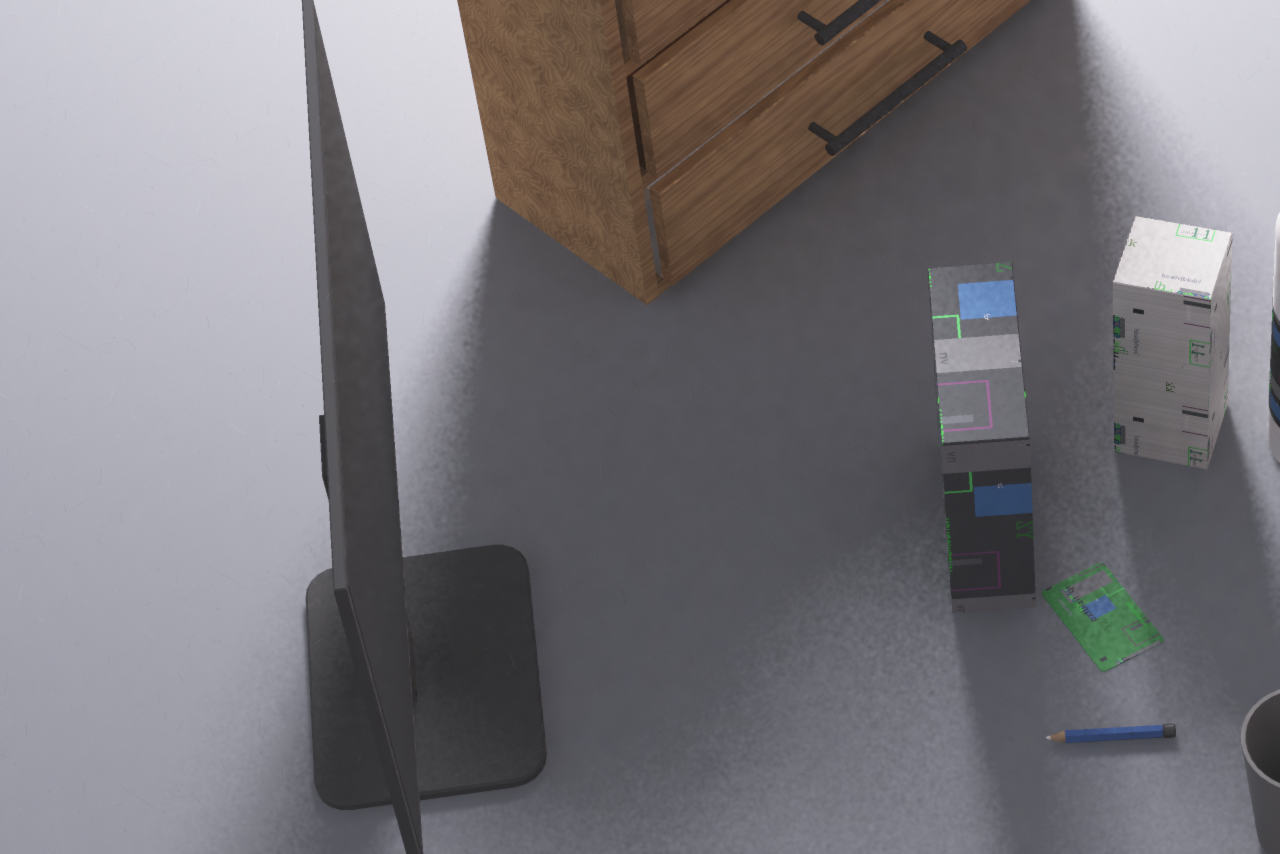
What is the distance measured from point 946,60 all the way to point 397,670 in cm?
80.2

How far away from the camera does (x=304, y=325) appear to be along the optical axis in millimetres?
2998

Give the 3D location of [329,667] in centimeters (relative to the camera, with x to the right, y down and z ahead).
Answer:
(-23.1, 17.9, 276.4)

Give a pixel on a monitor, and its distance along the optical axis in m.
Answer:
(444, 590), 2.798 m

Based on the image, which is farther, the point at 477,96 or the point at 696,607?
the point at 477,96

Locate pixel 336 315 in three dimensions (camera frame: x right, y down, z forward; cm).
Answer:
(-19.8, -7.3, 242.4)

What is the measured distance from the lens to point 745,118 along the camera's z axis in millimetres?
2924

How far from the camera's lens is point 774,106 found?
115.44 inches

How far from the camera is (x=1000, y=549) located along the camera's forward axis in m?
2.689

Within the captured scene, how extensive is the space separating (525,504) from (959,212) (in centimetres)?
44.2

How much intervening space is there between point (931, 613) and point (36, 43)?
1007 mm

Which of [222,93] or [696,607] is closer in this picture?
[696,607]

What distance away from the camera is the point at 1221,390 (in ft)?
9.187

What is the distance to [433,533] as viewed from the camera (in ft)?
9.342

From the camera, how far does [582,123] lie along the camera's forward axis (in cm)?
286.1

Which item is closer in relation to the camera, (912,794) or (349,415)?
(349,415)

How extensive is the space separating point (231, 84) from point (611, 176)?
0.458m

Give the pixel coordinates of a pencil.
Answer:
(1115, 733)

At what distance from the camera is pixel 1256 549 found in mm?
2757
